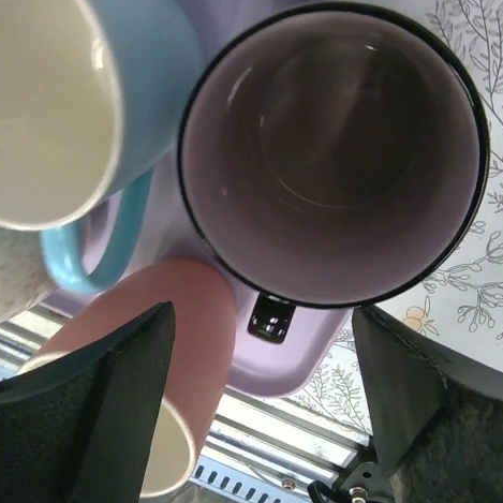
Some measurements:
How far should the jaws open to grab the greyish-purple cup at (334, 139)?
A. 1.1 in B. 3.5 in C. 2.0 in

B

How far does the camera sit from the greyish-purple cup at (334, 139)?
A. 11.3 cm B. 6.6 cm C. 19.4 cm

C

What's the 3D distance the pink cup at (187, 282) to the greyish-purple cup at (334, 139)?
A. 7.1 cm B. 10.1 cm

B

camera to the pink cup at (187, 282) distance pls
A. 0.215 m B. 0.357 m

A

